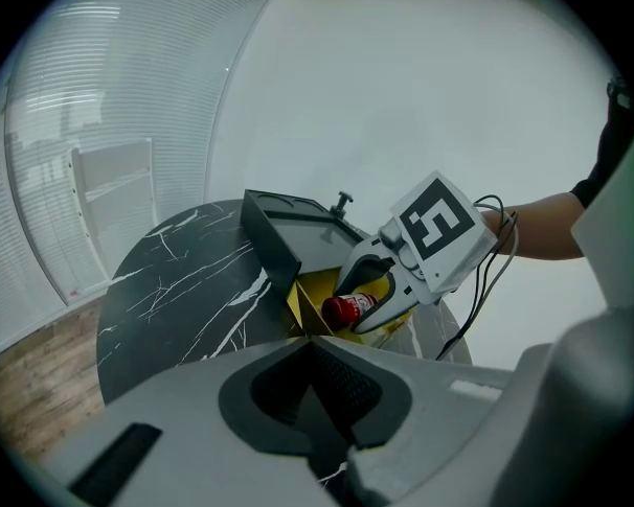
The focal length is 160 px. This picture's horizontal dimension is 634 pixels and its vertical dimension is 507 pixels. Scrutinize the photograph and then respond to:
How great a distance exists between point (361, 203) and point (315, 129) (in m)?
0.453

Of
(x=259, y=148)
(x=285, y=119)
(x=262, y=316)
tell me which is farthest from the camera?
(x=259, y=148)

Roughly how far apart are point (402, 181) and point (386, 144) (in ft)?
0.579

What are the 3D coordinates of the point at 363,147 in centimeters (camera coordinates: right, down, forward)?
(21.3, -48.0, 62.7)

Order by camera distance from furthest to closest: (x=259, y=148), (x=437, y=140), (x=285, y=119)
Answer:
(x=259, y=148)
(x=285, y=119)
(x=437, y=140)

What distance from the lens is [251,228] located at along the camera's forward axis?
0.959ft

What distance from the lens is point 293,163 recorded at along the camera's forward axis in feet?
2.605

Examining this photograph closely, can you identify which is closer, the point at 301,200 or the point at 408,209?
the point at 408,209

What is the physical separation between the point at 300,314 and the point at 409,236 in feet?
0.502

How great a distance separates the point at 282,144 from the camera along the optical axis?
0.782 metres

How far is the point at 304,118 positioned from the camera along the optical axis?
686 mm

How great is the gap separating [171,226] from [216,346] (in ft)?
0.882

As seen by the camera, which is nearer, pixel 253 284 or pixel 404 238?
pixel 404 238

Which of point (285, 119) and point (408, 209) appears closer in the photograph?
point (408, 209)

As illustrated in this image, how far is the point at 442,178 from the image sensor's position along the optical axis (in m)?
0.108

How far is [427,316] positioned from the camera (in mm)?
330

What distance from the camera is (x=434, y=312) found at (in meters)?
0.357

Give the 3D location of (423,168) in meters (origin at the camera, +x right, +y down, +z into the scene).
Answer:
(0.443, -0.353, 0.545)

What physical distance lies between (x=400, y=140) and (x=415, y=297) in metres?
0.711

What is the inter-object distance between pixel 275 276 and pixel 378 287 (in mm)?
200

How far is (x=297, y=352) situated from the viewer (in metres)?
0.086

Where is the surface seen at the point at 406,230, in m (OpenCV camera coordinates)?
(0.084, -0.022, 0.136)

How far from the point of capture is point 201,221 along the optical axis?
11.79 inches
